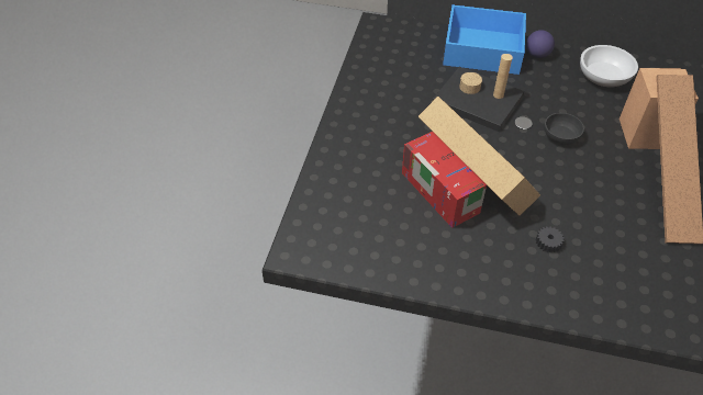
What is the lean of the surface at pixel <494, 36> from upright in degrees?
88 deg
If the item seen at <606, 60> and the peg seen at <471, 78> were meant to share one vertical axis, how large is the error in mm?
214 millimetres
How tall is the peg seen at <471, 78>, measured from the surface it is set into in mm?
16 millimetres
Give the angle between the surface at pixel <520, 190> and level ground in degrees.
89 deg
